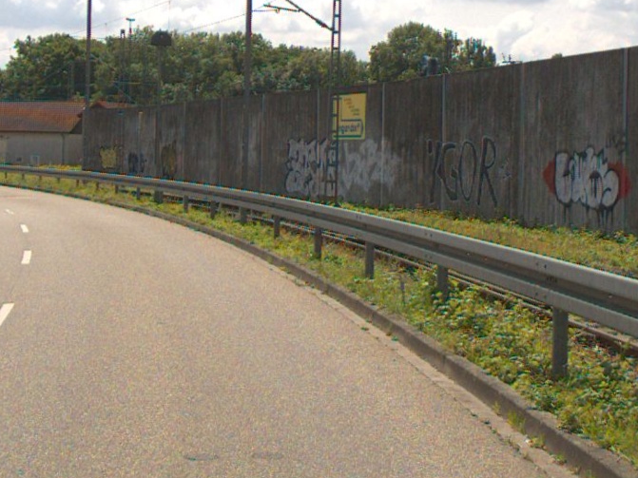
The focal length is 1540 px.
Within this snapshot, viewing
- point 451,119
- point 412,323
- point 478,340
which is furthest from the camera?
point 451,119

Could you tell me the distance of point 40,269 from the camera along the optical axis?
63.9 ft

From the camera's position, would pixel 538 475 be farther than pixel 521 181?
No

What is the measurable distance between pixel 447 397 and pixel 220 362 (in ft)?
6.70

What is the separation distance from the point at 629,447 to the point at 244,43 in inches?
1054

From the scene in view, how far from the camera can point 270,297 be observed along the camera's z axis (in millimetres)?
15655

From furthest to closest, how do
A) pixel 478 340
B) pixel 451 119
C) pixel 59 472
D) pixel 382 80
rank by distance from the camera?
pixel 382 80 > pixel 451 119 > pixel 478 340 > pixel 59 472

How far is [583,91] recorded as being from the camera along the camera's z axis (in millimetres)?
35472

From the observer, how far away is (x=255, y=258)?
21293mm

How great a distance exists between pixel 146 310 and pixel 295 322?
5.53ft

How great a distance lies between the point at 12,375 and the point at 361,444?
130 inches

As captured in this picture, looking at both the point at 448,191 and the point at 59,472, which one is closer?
the point at 59,472

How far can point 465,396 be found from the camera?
9.48 metres

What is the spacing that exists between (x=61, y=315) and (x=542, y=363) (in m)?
5.26

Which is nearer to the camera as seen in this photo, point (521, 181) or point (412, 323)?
point (412, 323)

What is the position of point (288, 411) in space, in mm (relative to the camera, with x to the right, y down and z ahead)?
(-177, 942, 8840)

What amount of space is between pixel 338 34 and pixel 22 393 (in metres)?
39.6

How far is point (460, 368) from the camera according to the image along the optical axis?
10823 mm

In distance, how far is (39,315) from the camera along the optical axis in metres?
14.0

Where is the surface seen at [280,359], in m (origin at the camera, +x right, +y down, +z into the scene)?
(-0.28, 0.84, 11.20)

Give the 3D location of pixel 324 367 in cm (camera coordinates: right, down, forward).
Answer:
(4, 85, 1084)

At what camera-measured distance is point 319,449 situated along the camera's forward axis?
26.0 feet

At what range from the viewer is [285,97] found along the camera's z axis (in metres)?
59.5
